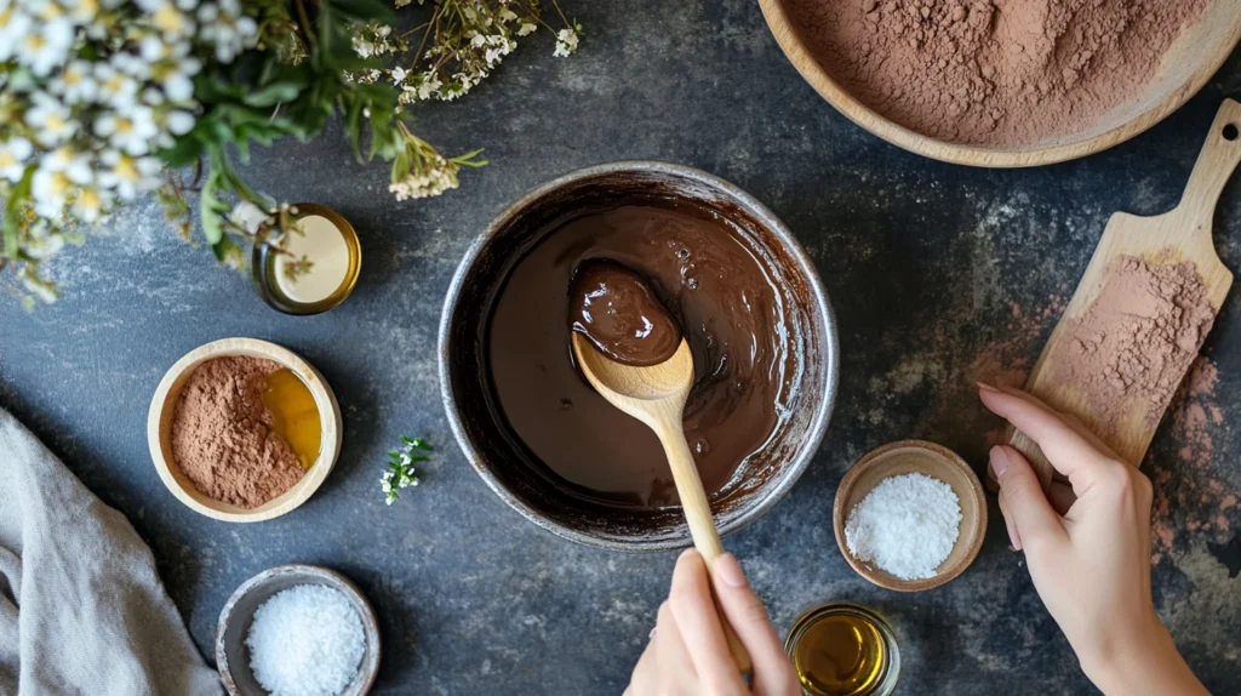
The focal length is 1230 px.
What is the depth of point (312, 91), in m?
0.49
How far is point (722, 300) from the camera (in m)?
0.64
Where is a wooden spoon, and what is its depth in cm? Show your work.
Pixel: (664, 421)
Edges: (575, 331), (748, 669)
Apparent size = √((748 - 575)² + (669 - 331)²) = 380 px
Real size ≈ 18.6 cm
Distance from the camera = focal length · real size / apparent size = 1230 · 18.6 / 380 = 60.2 cm
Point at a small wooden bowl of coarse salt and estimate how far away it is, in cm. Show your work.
Pixel: (910, 515)
Edges: (836, 537), (982, 494)
Apparent size = √((982 - 836)² + (537 - 494)²) = 152 px
Real size ≈ 8.0 cm
Distance from the camera = focal length · real size / apparent size = 1230 · 8.0 / 152 = 64.7 cm
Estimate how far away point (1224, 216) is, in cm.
66.6
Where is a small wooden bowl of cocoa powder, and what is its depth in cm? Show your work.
Pixel: (268, 466)
Edges: (164, 376), (313, 492)
Apparent size = √((313 - 164)² + (492 - 376)²) = 189 px
Real size ≈ 9.9 cm
Distance from the camera = focal length · real size / apparent size = 1230 · 9.9 / 189 = 64.4 cm
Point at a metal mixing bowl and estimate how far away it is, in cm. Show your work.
Pixel: (507, 444)
Edges: (440, 370), (834, 340)
Apparent size = √((834 - 440)² + (370 - 340)²) = 395 px
Real size ≈ 19.8 cm
Distance from the camera = focal length · real size / apparent size = 1230 · 19.8 / 395 = 61.7 cm
